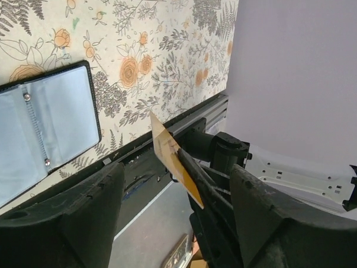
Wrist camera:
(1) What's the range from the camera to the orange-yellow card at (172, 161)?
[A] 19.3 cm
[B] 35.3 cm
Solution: [A] 19.3 cm
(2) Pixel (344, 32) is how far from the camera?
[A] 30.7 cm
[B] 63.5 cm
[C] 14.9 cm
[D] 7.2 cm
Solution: [B] 63.5 cm
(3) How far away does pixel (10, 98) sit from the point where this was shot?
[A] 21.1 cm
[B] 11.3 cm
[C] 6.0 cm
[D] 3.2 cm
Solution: [A] 21.1 cm
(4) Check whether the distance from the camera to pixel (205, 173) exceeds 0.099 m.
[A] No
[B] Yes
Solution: [B] Yes
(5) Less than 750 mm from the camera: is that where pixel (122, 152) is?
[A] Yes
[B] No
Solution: [A] Yes
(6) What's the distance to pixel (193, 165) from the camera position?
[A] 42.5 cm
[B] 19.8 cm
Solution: [B] 19.8 cm
